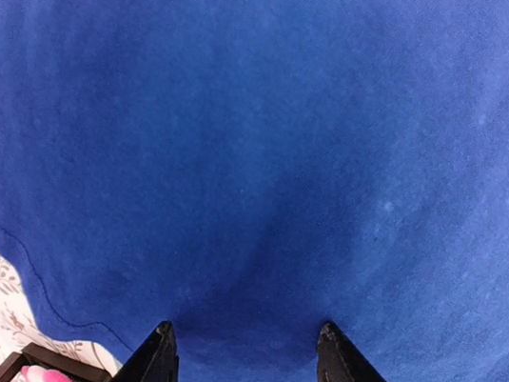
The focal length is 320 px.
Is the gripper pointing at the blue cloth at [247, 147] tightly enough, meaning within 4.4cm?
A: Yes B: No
B
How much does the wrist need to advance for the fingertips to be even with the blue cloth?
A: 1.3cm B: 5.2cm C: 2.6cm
A
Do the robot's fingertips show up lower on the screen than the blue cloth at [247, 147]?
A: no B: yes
B
